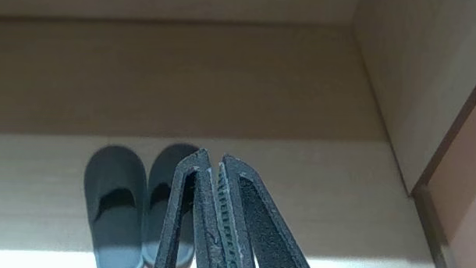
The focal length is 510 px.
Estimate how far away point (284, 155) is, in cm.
97.0
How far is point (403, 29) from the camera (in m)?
0.934
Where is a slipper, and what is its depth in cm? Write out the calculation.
Pixel: (113, 173)
Opposite edges: (88, 213), (141, 213)
Span in pixels = 141 - 88 = 53 px
Real span: about 9.1 cm
Distance from the camera = focal length * real span / span in pixels = 510 * 9.1 / 53 = 87.6 cm
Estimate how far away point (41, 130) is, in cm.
100.2
